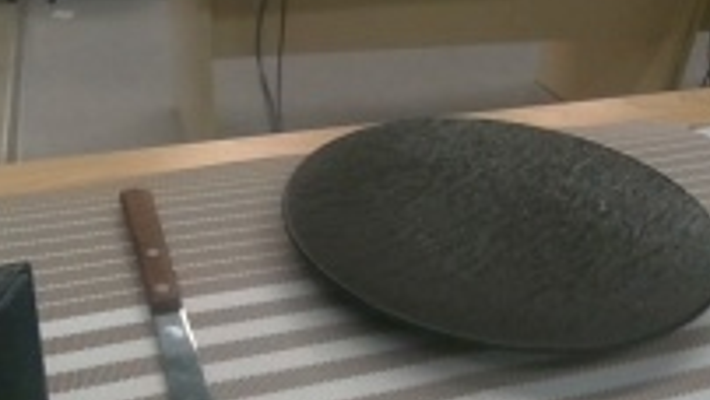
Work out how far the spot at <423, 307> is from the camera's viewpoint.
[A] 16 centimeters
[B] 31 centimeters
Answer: B
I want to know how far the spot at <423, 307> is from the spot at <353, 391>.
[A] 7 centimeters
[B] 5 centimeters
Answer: B
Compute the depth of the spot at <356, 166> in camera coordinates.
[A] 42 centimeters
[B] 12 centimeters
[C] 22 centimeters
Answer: A
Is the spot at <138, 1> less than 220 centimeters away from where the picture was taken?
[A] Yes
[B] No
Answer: B
